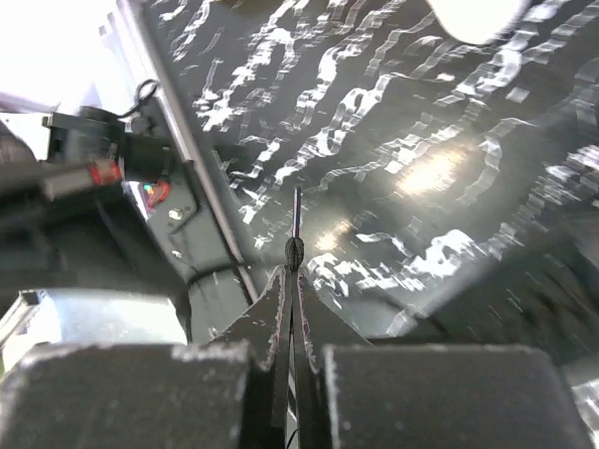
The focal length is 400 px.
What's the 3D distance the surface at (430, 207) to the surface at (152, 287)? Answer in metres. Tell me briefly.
The distance of the surface at (430, 207) from the surface at (152, 287) is about 0.231 metres.

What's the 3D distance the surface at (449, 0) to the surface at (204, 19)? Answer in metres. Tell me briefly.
The distance of the surface at (449, 0) from the surface at (204, 19) is about 0.327 metres.

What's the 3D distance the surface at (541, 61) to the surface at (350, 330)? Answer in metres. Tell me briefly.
The distance of the surface at (541, 61) from the surface at (350, 330) is about 0.304 metres.

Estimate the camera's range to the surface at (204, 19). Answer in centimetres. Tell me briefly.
The z-distance from the camera to the surface at (204, 19) is 51.4 centimetres.

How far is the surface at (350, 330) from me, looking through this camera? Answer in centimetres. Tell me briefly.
From the lens, the surface at (350, 330) is about 8.8 centimetres away.

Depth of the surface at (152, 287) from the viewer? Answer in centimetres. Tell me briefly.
The camera sees the surface at (152, 287) at a depth of 24.1 centimetres.

